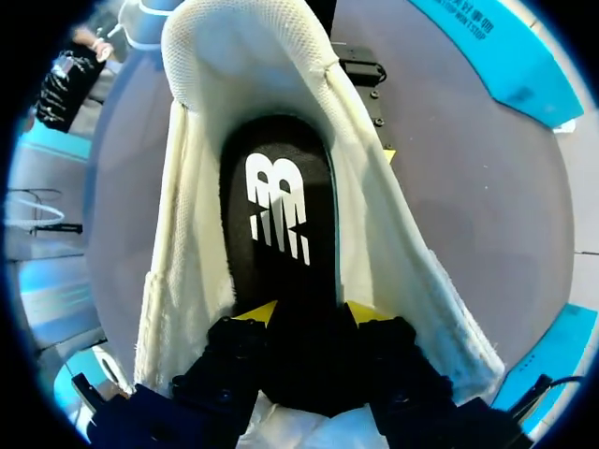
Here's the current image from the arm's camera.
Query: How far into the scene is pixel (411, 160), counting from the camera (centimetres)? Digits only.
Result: 13.4
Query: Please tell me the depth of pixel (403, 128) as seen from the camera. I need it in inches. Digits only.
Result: 5.3
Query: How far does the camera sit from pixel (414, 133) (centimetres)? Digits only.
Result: 13.4
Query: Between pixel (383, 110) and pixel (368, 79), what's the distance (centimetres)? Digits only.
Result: 5.3
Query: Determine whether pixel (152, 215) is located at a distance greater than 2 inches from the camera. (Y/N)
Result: Y
